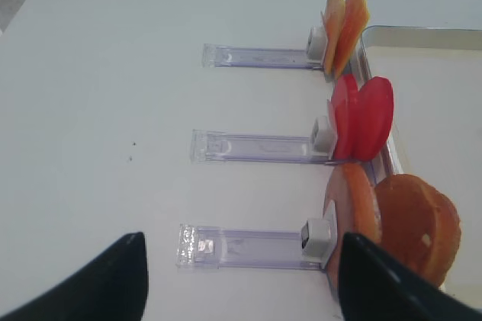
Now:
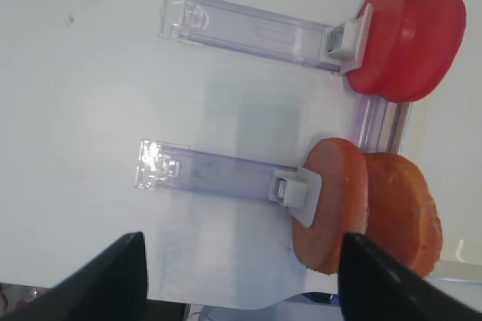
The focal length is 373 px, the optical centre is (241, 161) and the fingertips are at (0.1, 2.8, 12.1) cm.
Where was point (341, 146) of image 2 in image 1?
[343, 172]
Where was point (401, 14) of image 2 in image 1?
[347, 99]
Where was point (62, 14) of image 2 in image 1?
[124, 157]
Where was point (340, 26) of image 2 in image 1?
[315, 121]
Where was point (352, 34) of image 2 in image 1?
[325, 122]
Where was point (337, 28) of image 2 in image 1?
[314, 125]
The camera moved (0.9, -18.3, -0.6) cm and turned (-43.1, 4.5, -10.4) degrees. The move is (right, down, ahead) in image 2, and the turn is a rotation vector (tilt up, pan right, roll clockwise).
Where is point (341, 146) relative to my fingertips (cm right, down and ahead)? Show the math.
Match in image 1: (343, 172)
Lens distortion: small
Without the rotation = (343, 172) rotated by (43.1, -4.5, 10.4) degrees = (363, -137)
Shift in y = -137 − 146 = -283 px
Pixels from centre = -137 − 161 = -298 px
Depth = (focal length × move down − pixels from centre × move ahead) ÷ shift = (373 × (-18.3) − (-298) × (-0.6)) ÷ (-283) = (-6825.9 − 178.8) ÷ (-283) = -7004.7 ÷ (-283) = 24.8 cm
Right of the camera = (x − centre x) × depth ÷ focal length = (341 − 241) × 24.8 ÷ 373 = 6.6 cm
Down from the camera = (y − centre y) × depth ÷ focal length = (146 − 161) × 24.8 ÷ 373 = -1.0 cm
Offset = (right, down, depth) − fingertips = (6.6, -1.0, 24.8) − (0.1, 2.8, 12.1) = (6.5, -3.8, 12.7) cm
Would the fingertips close on that exact spot? no
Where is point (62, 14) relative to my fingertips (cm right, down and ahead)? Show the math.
Match in image 1: (124, 157)
Lens distortion: small
Without the rotation = (124, 157) rotated by (43.1, -4.5, 10.4) degrees = (70, -244)
Shift in y = -244 − 14 = -258 px
Pixels from centre = -244 − 161 = -405 px
Depth = (focal length × move down − pixels from centre × move ahead) ÷ shift = (373 × (-18.3) − (-405) × (-0.6)) ÷ (-258) = (-6825.9 − 243) ÷ (-258) = -7068.9 ÷ (-258) = 27.4 cm
Right of the camera ≈ -13.0 cm
Down from the camera ≈ -10.7 cm
Offset = (right, down, depth) − fingertips = (-13.0, -10.7, 27.4) − (0.1, 2.8, 12.1) = (-13.1, -13.5, 15.3) cm
Would the fingertips close on that exact spot? no
